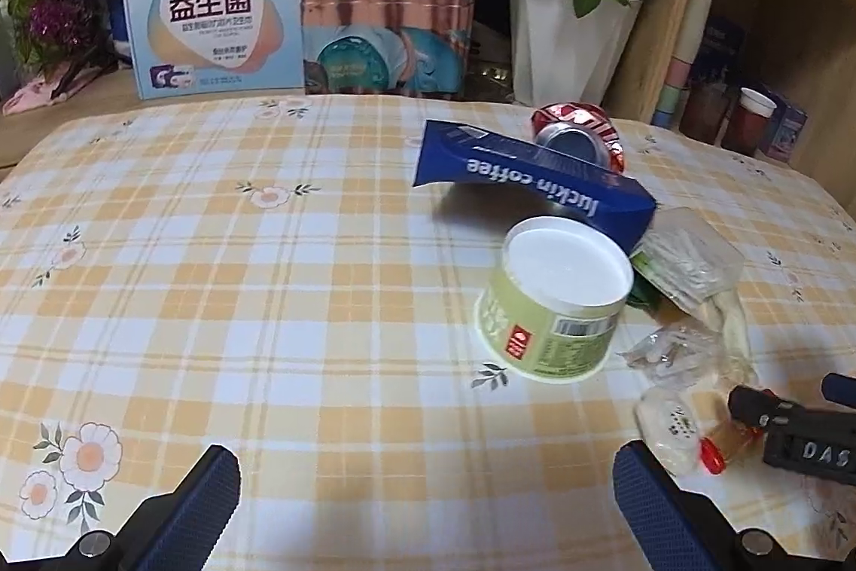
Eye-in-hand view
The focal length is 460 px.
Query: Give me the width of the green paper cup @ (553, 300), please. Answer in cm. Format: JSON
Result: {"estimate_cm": 6.9}
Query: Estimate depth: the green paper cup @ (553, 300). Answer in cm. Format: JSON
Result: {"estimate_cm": 21.6}
